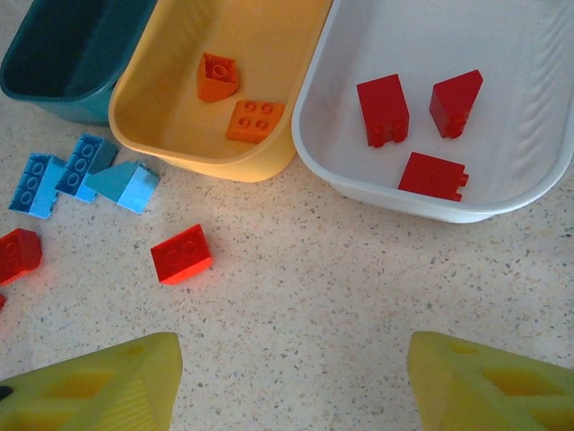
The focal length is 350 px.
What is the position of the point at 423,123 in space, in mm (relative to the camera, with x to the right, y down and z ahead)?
(108, -76, 279)

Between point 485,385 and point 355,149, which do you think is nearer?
point 485,385

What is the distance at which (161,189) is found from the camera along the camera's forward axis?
1.095ft

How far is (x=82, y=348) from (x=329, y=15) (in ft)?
1.123

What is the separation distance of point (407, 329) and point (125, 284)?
24.2 centimetres

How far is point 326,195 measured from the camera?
0.941ft

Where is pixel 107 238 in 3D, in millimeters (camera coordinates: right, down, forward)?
(-174, 19, 335)

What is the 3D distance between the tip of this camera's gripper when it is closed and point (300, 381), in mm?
178

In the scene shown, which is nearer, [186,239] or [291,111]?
[291,111]

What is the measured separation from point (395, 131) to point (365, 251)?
0.093 meters

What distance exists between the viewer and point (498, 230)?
0.245m

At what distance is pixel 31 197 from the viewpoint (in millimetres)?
345

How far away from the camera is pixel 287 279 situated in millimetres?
275

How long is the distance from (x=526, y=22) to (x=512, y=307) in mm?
225

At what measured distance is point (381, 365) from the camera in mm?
240

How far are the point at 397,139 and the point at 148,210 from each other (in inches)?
9.12

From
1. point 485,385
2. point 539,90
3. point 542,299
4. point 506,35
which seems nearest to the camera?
point 485,385

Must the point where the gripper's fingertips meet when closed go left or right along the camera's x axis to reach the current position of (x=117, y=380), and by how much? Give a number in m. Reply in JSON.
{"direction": "left", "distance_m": 0.034}

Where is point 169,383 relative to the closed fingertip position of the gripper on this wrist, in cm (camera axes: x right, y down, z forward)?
(-3.1, 0.6, -0.8)

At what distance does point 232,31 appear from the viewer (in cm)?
36.2

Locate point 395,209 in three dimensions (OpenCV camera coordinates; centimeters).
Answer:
(7.6, -0.7, 24.6)

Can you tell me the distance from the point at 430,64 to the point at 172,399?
307 mm

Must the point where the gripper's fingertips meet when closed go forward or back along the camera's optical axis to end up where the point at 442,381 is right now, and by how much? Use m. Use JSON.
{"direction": "back", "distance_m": 0.019}

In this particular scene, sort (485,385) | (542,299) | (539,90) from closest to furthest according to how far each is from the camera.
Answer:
(485,385)
(542,299)
(539,90)

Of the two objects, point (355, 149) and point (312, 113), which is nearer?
point (312, 113)

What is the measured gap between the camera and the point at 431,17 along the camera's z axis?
0.303 meters

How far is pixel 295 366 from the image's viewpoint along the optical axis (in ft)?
0.837
